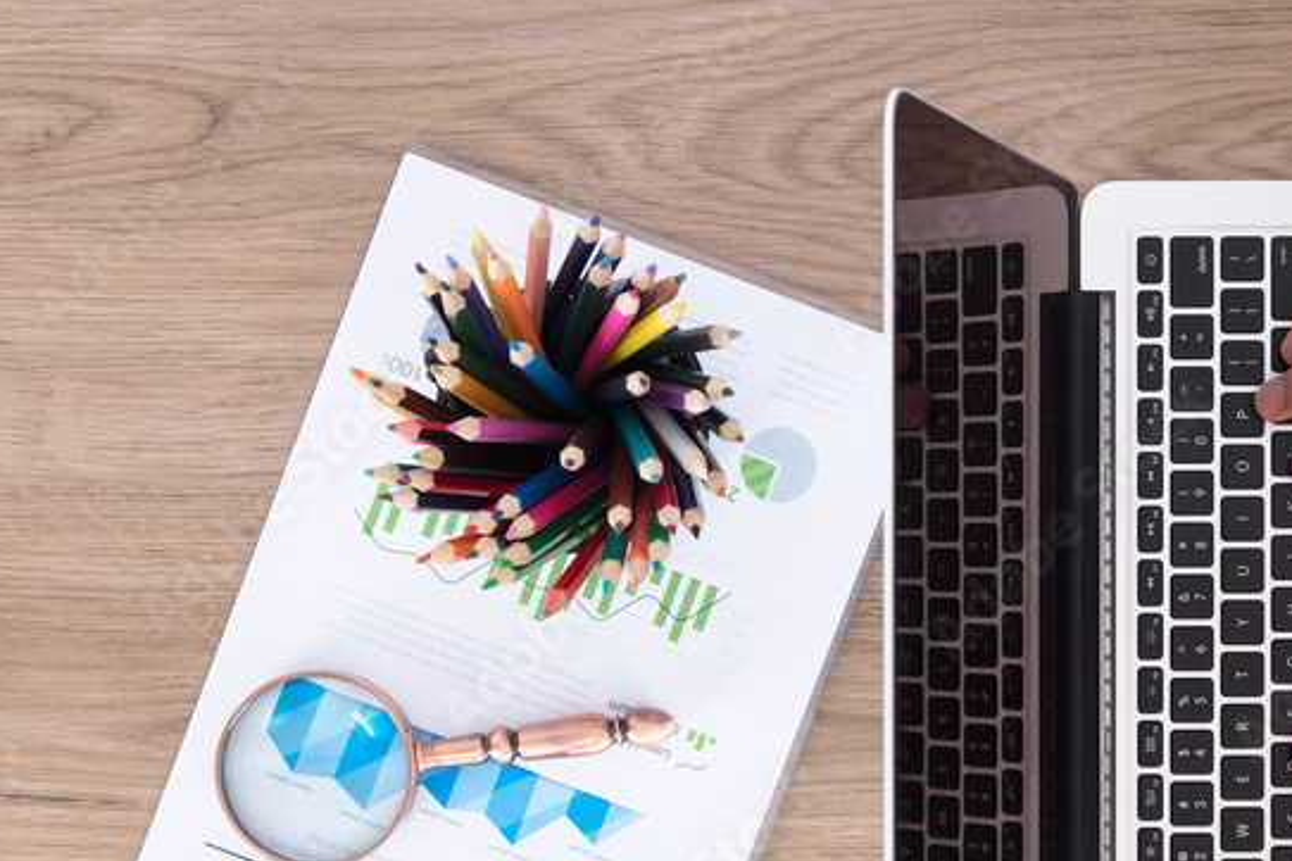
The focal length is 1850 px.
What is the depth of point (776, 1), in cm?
70.4
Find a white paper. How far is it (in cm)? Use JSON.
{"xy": [510, 664], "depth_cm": 71.0}
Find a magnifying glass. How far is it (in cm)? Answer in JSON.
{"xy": [367, 762], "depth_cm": 70.4}
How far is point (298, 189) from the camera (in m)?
0.709
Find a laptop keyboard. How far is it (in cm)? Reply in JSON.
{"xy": [1186, 621], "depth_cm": 68.1}
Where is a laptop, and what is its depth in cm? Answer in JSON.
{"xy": [1181, 614], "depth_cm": 68.1}
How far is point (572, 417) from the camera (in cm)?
64.3
